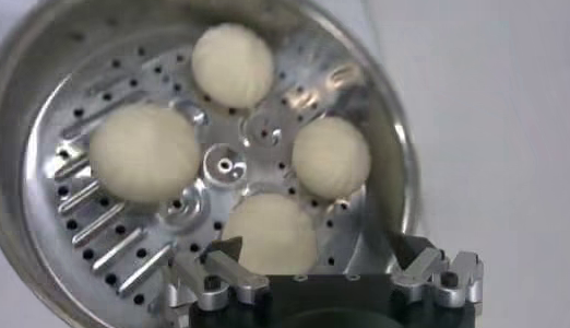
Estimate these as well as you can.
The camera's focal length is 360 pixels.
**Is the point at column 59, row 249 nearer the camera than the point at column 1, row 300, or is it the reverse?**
the point at column 59, row 249

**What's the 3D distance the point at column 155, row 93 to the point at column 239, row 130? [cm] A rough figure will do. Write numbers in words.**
eight centimetres

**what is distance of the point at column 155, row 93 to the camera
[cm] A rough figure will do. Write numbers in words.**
thirty-one centimetres

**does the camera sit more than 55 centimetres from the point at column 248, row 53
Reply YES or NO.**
NO

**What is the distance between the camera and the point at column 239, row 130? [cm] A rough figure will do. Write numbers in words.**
thirty-three centimetres

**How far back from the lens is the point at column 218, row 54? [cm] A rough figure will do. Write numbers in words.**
thirty centimetres

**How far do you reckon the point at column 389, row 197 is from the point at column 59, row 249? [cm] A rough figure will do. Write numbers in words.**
twenty-five centimetres

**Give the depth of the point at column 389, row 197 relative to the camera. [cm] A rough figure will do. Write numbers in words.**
thirty-one centimetres

